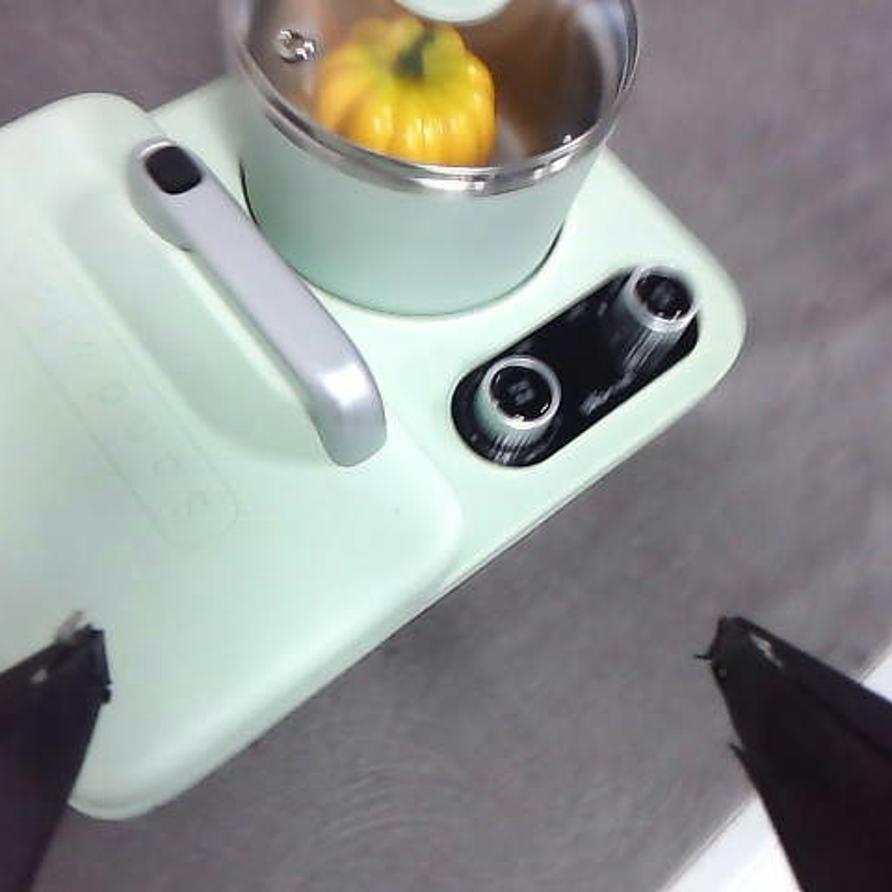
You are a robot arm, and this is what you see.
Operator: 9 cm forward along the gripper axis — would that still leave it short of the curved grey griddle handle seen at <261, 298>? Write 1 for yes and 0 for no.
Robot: 1
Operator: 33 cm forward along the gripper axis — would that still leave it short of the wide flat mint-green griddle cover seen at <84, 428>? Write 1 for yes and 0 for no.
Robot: 0
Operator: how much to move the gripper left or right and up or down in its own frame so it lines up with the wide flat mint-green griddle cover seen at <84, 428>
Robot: left 11.9 cm, down 2.9 cm
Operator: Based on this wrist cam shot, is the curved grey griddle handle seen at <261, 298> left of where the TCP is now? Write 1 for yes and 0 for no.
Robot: 1
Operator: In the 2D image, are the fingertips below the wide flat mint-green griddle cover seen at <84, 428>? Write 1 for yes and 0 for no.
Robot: 1
